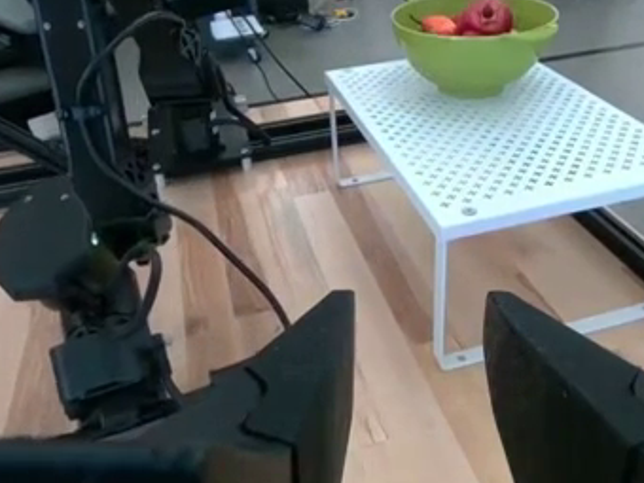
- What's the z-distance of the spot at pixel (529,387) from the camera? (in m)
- Roughly 0.082 m.
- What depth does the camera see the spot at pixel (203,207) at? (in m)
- Roughly 0.706 m.
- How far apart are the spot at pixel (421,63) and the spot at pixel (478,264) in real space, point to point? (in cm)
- Roughly 19.4 cm.
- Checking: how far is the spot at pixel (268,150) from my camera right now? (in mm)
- Roughly 790 mm.
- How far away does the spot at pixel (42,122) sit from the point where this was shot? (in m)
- Roughly 0.978 m.
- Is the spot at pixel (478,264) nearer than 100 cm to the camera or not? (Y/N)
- Y.
